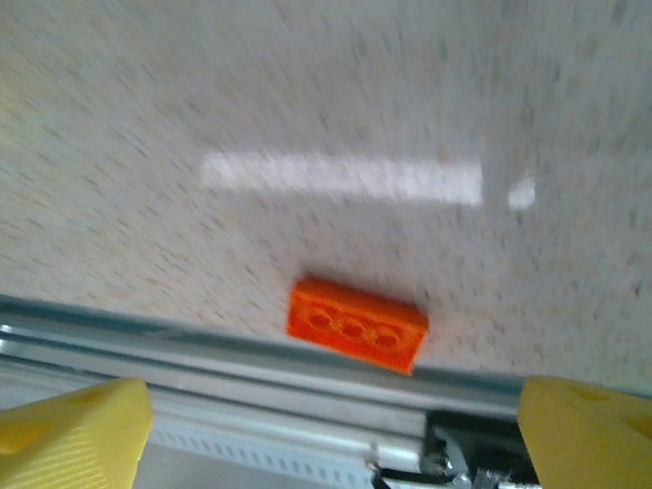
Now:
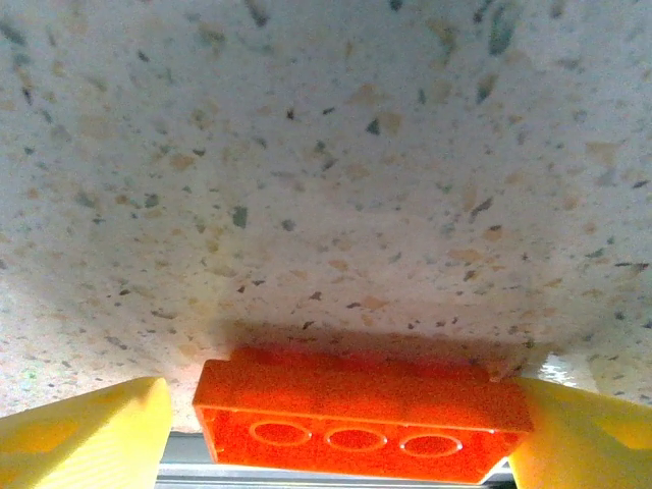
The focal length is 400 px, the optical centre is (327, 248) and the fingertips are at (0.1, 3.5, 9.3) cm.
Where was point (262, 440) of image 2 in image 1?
[311, 326]
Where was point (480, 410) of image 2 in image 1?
[407, 318]
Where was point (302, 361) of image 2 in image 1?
[333, 284]
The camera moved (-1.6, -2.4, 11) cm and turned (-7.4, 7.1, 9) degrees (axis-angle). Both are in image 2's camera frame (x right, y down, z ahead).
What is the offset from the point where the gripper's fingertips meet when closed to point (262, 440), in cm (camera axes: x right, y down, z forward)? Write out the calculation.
Match in image 1: (311, 326)
Lens distortion: small
Without the rotation = (311, 326) rotated by (7.4, -7.1, -9) degrees = (270, 280)
Shift in y = 280 − 440 = -160 px
Pixels from centre = 280 − 248 = 32 px
Depth = (focal length × move down − pixels from centre × move ahead) / shift = (400 × (-2.4) − 32 × 11) / (-160) = (-960 − 352) / (-160) = -1312 / (-160) = 8.2 cm
Right of the camera = (x − centre x) × depth / focal length = (262 − 327) × 8.2 / 400 = -1.3 cm
Down from the camera = (y − centre y) × depth / focal length = (440 − 248) × 8.2 / 400 = 3.9 cm
From the fingertips = (right, down, depth) − fingertips = (-1.3, 3.9, 8.2) − (0.1, 3.5, 9.3) = (-1.4, 0.4, -1.1) cm
Would the fingertips close on that exact spot? yes
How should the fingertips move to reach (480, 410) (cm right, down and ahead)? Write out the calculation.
Match in image 1: (407, 318)
Lens distortion: small
Without the rotation = (407, 318) rotated by (7.4, -7.1, -9) degrees = (362, 256)
Shift in y = 256 − 410 = -154 px
Pixels from centre = 256 − 248 = 8 px
Depth = (focal length × move down − pixels from centre × move ahead) / shift = (400 × (-2.4) − 8 × 11) / (-154) = (-960 − 88) / (-154) = -1048 / (-154) = 6.8 cm
Right of the camera = (x − centre x) × depth / focal length = (480 − 327) × 6.8 / 400 = 2.6 cm
Down from the camera = (y − centre y) × depth / focal length = (410 − 248) × 6.8 / 400 = 2.8 cm
From the fingertips = (right, down, depth) − fingertips = (2.6, 2.8, 6.8) − (0.1, 3.5, 9.3) = (2.5, -0.7, -2.5) cm
Would the fingertips close on that exact spot? maybe
